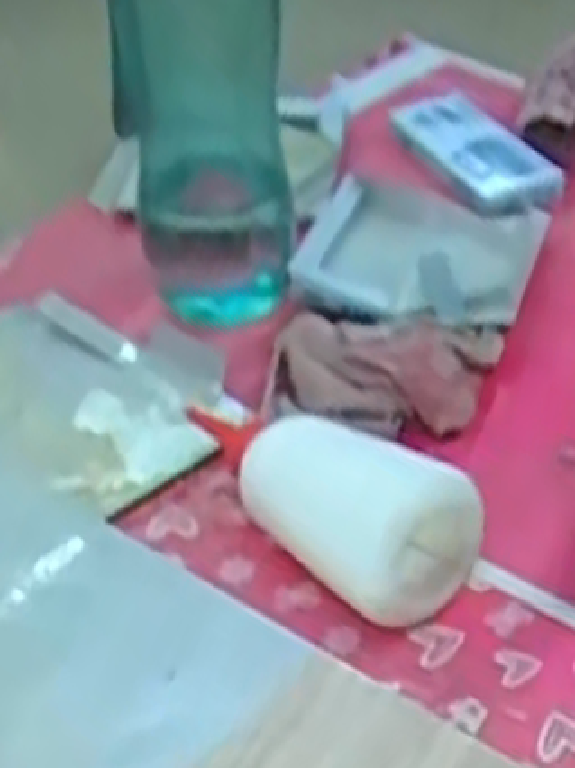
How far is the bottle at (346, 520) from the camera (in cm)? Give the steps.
Opposite edges: (240, 457), (471, 574)
True size ≈ 10.7 cm
Size in pixels = √((471 − 240)² + (574 − 457)²) = 259 px
Focal length ≈ 1390 px
Distance from the camera = focal length × true size ÷ size in pixels = 1390 × 10.7 ÷ 259 = 57.4 cm
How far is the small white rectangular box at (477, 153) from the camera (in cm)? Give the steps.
Opposite edges: (409, 102), (550, 208)
True size ≈ 11.0 cm
Size in pixels = √((550 − 409)² + (208 − 102)²) = 176 px
Distance from the camera = focal length × true size ÷ size in pixels = 1390 × 11.0 ÷ 176 = 86.9 cm
